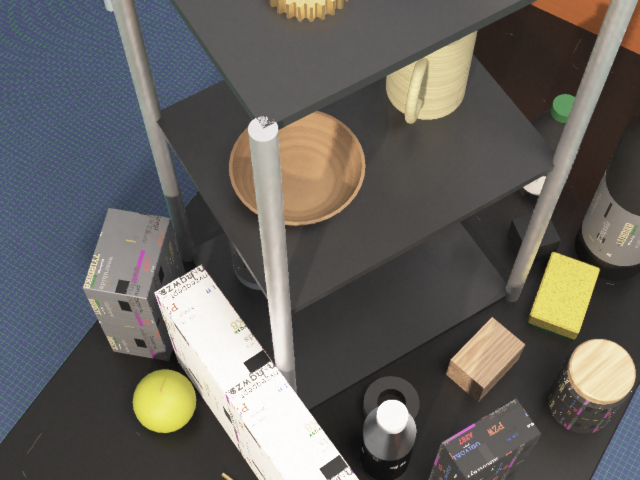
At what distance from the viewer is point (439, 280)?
1.226 m

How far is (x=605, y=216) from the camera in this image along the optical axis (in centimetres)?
114.1

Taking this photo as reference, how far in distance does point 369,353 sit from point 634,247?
0.318m

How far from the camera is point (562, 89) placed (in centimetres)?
136.3

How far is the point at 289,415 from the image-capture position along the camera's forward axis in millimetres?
961

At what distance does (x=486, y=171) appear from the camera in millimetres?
958

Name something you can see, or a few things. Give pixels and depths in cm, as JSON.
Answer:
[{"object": "block", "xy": [485, 359], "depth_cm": 114.0}, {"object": "bottle", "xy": [387, 441], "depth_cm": 101.2}]

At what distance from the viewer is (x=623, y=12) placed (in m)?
0.763

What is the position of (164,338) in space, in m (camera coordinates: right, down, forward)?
(-0.171, 0.108, 1.144)

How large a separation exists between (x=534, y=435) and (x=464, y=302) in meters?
0.270

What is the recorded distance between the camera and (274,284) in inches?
32.02

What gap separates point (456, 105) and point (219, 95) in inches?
8.91

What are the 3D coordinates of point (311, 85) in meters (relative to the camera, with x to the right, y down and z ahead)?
(-0.005, -0.097, 0.651)

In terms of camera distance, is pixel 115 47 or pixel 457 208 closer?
pixel 457 208

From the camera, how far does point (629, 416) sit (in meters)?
1.854

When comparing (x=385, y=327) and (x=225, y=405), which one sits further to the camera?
(x=385, y=327)

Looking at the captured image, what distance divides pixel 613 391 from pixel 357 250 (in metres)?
0.331

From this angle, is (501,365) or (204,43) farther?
(501,365)
